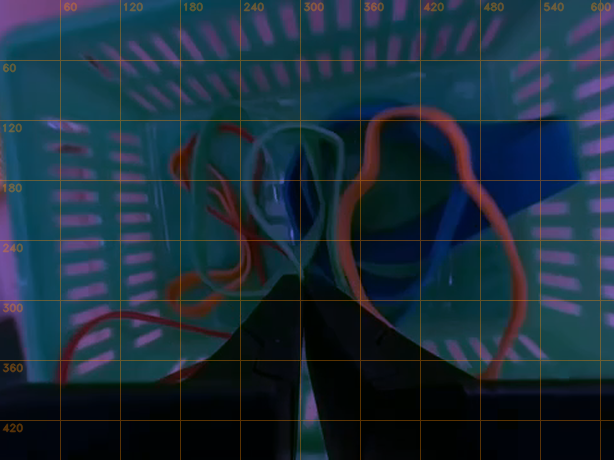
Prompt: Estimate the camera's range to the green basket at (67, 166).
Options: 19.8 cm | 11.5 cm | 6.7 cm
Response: 11.5 cm

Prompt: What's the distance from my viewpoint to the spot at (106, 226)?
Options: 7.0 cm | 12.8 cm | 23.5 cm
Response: 12.8 cm

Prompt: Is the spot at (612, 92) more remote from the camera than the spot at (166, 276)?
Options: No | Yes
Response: No

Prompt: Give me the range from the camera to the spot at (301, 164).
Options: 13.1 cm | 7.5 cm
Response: 13.1 cm

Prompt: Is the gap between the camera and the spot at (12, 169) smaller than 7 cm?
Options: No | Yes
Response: No

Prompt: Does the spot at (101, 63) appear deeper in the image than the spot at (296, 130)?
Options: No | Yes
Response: No

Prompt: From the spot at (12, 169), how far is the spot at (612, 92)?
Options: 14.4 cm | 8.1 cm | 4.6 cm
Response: 14.4 cm

